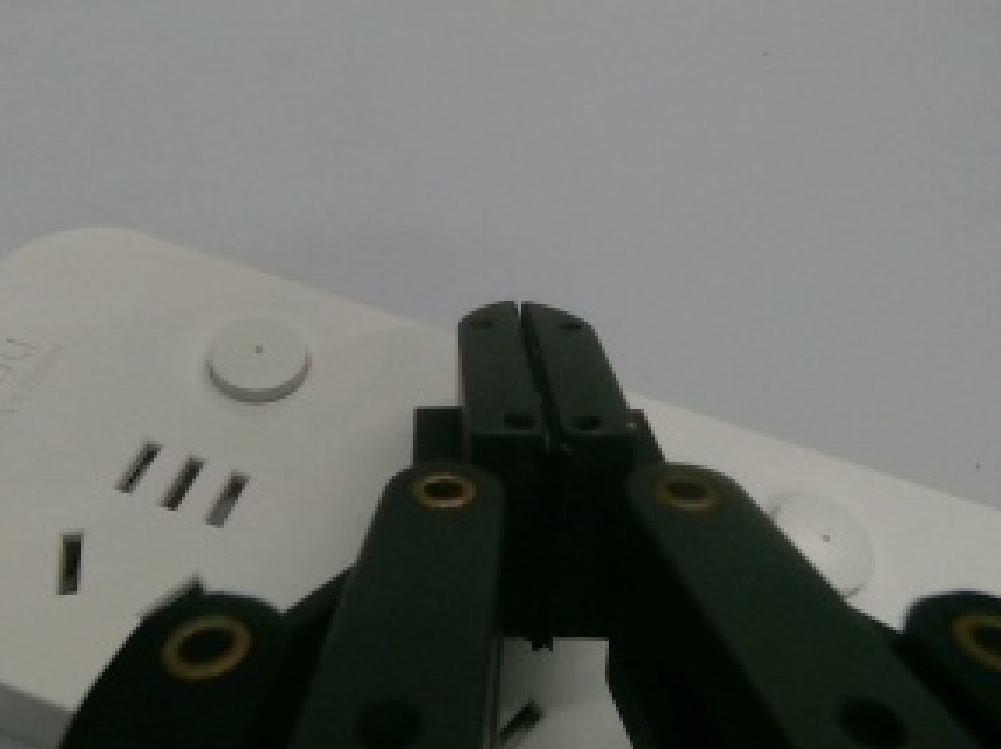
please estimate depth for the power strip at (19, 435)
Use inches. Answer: Around 3.9 inches.
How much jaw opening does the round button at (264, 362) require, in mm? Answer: The round button at (264, 362): about 14 millimetres.
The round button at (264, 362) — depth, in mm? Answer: Its depth is about 110 millimetres.
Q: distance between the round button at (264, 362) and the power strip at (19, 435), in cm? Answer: Close to 3.3 centimetres.
